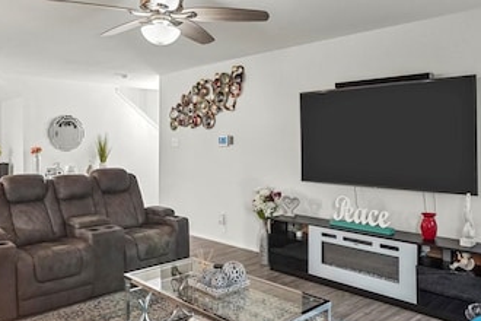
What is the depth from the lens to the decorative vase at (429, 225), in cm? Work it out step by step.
Edges: (428, 212), (428, 242)
Physical size parallel to the image plane: about 25.0 cm
Apparent size = 242 - 212 = 30 px
Focal length: about 410 px
Distance from the camera = focal length * physical size / apparent size = 410 * 25.0 / 30 = 341.7 cm
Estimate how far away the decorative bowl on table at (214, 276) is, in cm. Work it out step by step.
Edges: (189, 285), (246, 270)
Physical size parallel to the image plane: about 37.9 cm
Apparent size = sqrt((246 - 189)^2 + (285 - 270)^2) = 59 px
Distance from the camera = focal length * physical size / apparent size = 410 * 37.9 / 59 = 263.4 cm
